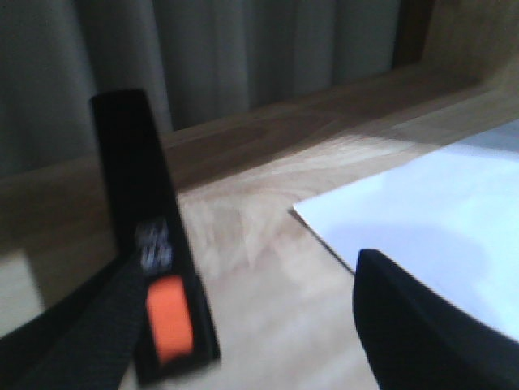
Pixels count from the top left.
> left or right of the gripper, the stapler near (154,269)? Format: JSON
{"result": "left"}
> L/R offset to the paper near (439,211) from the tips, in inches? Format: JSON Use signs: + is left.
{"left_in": -6}
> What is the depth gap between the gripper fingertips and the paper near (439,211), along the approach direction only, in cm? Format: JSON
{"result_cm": 16}
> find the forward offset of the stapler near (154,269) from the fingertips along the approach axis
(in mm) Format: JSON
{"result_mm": 74}
